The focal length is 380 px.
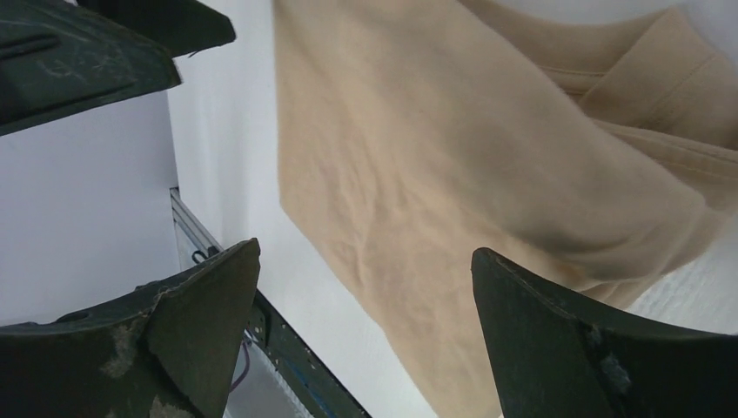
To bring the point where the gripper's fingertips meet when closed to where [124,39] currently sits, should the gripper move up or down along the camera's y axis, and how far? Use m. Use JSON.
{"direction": "up", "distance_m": 0.078}

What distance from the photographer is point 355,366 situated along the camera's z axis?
38.5 centimetres

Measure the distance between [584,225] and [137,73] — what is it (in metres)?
0.173

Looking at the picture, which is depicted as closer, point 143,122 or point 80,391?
point 80,391

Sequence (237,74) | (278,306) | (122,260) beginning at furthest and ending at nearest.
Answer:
1. (122,260)
2. (278,306)
3. (237,74)

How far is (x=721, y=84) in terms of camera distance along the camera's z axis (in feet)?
0.447

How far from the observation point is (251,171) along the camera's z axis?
45.8 centimetres

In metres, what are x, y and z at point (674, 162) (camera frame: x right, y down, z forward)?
(0.113, -0.018, 0.138)

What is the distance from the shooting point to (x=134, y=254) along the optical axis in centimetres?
77.5

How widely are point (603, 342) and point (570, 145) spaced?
87 millimetres

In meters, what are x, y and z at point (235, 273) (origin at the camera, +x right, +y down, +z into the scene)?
(-0.045, 0.021, 0.125)

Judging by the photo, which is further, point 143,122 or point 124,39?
point 143,122

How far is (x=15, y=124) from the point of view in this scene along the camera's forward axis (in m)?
0.133

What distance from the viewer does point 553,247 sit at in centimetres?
14.7

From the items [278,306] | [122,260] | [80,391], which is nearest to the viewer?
[80,391]

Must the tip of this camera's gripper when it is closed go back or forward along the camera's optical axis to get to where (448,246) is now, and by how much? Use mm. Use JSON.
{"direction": "forward", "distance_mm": 66}

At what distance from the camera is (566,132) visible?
0.440ft

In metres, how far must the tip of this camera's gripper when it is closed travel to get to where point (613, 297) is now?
0.112

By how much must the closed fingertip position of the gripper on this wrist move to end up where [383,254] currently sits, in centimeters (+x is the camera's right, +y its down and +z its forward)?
(1.1, 1.4, 11.3)

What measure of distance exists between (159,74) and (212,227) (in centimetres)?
52.3

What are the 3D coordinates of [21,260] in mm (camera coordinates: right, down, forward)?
(-604, 87, 643)

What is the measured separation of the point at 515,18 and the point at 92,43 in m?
0.182

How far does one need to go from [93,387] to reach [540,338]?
0.092 m

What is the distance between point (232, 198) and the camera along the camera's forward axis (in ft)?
1.711

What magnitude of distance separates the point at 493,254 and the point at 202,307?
92 millimetres

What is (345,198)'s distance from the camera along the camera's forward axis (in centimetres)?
28.9

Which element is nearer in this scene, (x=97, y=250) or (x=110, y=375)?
(x=110, y=375)
